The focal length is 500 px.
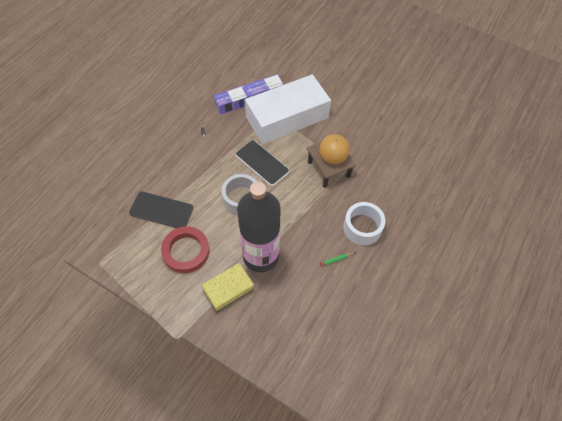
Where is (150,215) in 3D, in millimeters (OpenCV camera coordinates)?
(-326, 13, 1251)

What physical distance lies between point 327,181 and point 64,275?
44.48 inches

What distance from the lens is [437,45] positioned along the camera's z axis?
1572 millimetres

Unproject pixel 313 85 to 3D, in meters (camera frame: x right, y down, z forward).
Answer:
(0.089, -0.346, 1.381)

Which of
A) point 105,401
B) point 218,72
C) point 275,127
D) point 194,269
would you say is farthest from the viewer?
point 218,72

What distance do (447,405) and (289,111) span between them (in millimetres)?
802

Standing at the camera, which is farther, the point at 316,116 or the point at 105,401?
the point at 105,401

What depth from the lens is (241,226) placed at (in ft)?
3.34

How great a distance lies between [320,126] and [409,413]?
77.2cm

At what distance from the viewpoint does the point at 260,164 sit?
1.33m

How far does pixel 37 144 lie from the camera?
2136 millimetres

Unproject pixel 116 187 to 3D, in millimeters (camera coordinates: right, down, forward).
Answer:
(-674, -94, 2040)

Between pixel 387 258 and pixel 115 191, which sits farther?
pixel 115 191

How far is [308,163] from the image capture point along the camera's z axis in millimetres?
1345

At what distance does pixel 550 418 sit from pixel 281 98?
0.98m

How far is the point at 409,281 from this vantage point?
3.895 ft

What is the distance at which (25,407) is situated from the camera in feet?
5.34

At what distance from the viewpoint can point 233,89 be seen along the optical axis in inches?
55.84

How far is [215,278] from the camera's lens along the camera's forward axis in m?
1.15

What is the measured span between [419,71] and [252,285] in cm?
85.5

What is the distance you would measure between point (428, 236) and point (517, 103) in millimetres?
542

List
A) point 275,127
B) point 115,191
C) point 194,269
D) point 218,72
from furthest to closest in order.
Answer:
1. point 218,72
2. point 115,191
3. point 275,127
4. point 194,269
